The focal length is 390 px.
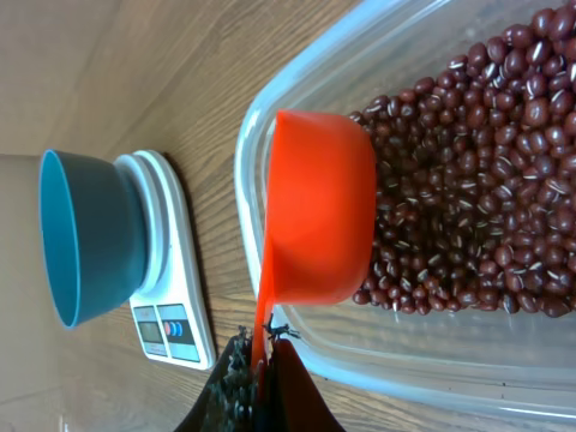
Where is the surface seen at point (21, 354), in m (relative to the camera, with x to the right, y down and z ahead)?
(-0.682, 0.354, 0.958)

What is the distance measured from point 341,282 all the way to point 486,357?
0.342 ft

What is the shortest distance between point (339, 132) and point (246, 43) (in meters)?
0.204

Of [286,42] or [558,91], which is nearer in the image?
[558,91]

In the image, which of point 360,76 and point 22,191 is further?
point 22,191

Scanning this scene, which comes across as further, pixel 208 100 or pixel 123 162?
pixel 123 162

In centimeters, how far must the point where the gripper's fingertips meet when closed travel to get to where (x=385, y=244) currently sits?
9.3

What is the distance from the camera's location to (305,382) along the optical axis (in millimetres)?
70

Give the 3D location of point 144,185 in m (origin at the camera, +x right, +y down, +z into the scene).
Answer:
(-0.130, -0.028, 0.347)

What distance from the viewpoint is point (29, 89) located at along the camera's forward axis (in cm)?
64.6

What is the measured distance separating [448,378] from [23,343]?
1.113 meters

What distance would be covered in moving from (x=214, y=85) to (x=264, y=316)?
27.0 cm

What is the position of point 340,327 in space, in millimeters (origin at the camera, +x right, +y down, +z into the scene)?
(31, 66, 235)

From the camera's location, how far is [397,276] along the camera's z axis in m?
0.170

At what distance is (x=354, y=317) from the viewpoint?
8.87 inches

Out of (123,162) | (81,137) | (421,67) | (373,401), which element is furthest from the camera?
(81,137)

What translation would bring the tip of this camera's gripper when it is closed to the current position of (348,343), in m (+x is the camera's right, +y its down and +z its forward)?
(0.040, 0.041, 0.136)

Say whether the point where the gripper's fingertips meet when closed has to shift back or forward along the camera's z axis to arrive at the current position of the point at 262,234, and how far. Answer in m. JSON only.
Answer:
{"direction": "forward", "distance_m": 0.074}

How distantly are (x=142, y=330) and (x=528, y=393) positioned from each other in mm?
386

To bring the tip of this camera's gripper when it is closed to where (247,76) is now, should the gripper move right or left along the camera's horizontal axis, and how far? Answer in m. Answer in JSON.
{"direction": "left", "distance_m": 0.025}

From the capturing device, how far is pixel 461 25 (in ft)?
0.388

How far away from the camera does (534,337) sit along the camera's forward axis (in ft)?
0.516

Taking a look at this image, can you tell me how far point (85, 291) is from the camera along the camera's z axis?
30.2cm

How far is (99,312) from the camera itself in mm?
334

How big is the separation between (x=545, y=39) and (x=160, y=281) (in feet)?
1.139

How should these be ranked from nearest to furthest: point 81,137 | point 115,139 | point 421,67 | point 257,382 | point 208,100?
point 257,382 < point 421,67 < point 208,100 < point 115,139 < point 81,137

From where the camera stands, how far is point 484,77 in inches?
5.22
